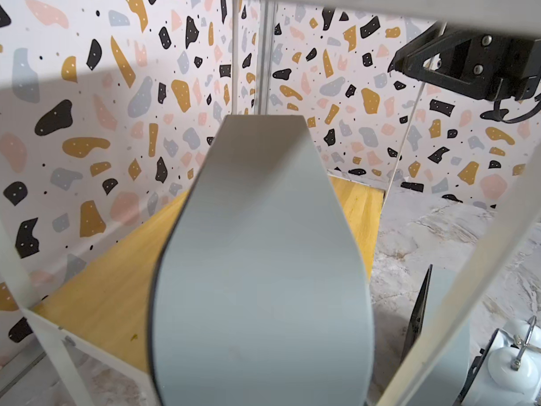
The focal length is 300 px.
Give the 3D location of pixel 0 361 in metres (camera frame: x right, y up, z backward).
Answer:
(-0.294, -0.161, -0.308)

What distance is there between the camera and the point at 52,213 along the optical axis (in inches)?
13.31

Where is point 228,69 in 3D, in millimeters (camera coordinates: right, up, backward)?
(-90, 263, -657)

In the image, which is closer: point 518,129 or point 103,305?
point 103,305

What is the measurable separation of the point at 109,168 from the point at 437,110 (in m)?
0.690

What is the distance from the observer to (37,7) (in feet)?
0.948

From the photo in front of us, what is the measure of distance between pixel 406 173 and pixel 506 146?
0.691 ft

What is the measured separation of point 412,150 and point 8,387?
836 millimetres

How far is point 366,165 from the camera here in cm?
81.2

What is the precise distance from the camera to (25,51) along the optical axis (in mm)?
285

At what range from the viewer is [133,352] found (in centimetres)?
16.3

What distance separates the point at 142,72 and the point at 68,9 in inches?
4.72

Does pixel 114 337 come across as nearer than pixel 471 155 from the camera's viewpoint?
Yes

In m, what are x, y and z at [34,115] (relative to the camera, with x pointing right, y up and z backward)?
(-0.236, 0.080, -0.302)

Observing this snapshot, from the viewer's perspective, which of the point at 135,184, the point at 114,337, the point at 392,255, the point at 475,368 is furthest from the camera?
the point at 392,255

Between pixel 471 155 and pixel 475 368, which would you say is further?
pixel 471 155

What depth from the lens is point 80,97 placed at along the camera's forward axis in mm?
347

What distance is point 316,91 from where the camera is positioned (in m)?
0.774

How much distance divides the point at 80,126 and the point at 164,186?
0.196 meters

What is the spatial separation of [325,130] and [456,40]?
0.546 meters

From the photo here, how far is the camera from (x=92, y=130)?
1.217 ft

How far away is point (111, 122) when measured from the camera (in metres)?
0.398

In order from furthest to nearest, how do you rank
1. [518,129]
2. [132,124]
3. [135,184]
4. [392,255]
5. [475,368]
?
[518,129], [392,255], [135,184], [132,124], [475,368]
